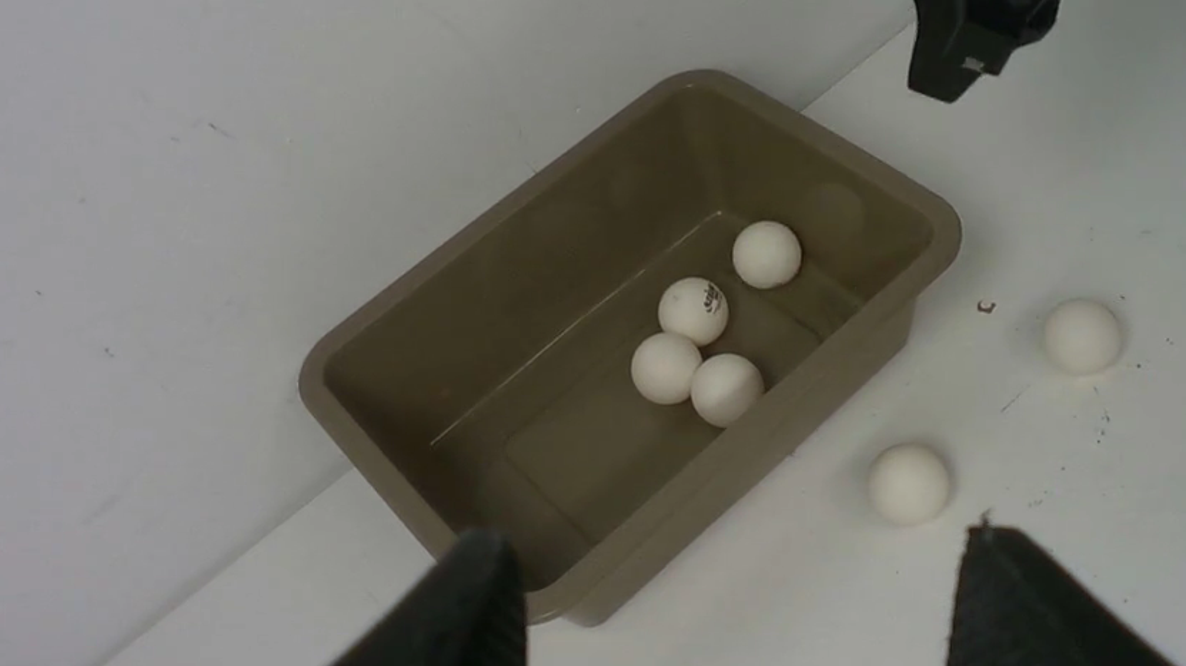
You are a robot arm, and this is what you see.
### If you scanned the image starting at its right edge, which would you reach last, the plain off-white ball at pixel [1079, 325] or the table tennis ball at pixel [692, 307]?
The table tennis ball.

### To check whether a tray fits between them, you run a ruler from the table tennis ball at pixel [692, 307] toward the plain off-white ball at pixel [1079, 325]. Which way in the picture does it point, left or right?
Right.

